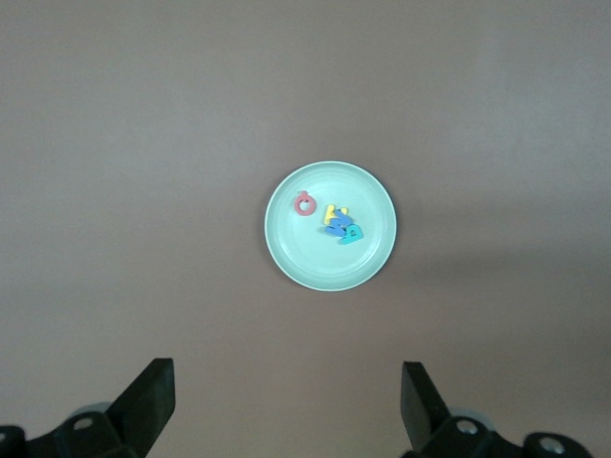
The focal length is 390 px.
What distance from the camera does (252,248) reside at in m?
0.620

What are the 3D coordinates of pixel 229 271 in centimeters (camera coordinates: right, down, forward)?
(-12.3, 6.9, 62.7)

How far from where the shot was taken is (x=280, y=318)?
634 millimetres

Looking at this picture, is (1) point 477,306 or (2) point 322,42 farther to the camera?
(1) point 477,306

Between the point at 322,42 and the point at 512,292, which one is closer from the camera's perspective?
the point at 322,42

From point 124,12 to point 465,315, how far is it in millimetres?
704

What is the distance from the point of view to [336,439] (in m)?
0.662

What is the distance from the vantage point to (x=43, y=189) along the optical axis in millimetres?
617

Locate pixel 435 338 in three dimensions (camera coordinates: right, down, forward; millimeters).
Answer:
(215, 181, 630)

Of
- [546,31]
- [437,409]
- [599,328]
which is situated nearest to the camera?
[437,409]

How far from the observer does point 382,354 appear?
63.7 centimetres

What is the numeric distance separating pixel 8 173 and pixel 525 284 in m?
0.845

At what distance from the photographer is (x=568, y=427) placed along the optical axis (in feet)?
2.112

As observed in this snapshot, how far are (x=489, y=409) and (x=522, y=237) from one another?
30.1 cm

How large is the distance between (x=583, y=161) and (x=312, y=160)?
419 mm

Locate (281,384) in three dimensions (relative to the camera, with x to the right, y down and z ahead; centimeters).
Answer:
(-4.1, 26.5, 65.1)

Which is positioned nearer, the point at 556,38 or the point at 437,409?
the point at 437,409

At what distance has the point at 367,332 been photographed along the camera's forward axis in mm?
633

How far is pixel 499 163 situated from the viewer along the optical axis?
588 mm

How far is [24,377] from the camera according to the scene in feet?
2.179

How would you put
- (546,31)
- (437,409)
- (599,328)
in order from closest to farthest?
(437,409), (546,31), (599,328)

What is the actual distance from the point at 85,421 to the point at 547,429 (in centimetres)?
77.9

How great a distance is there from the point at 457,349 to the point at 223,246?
1.383ft
